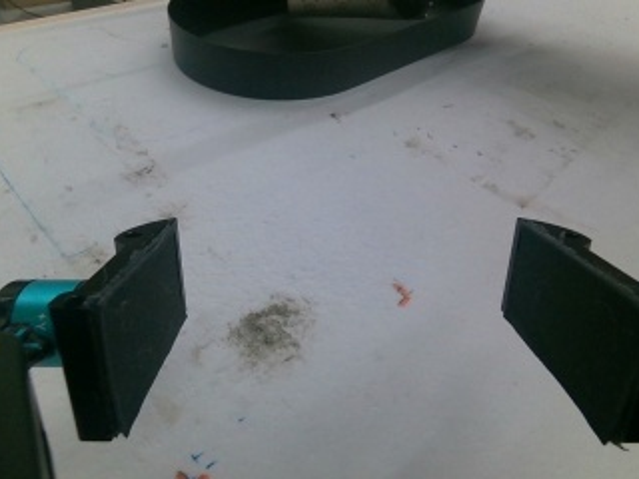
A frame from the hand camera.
**Question:** In terms of depth, which comes first from the camera: the black tray seen at (x=322, y=60) or point (x=194, y=382)?
**Answer:** point (x=194, y=382)

**Question:** how far away is point (x=312, y=432) from the camera in this shot
Give it in inches. Roughly is fine.
**Answer:** 5 inches

**Question:** Less than 5 inches between the lens and point (x=324, y=216)?
**Answer:** no

**Question:** How far off is point (x=462, y=242) from whoever took this picture in inches? Roughly is fine.
**Answer:** 8 inches

**Question:** Need the farther of point (x=326, y=70) and point (x=194, y=170) from the camera.
**Answer:** point (x=326, y=70)

**Question:** Please tell me the depth of point (x=296, y=182) as seen from the camera. Give it in inches. Roughly is fine.
**Answer:** 9 inches

**Question:** Length of the straight line joining point (x=194, y=170) and point (x=312, y=432) in inches? Roughly is fine.
**Answer:** 6 inches

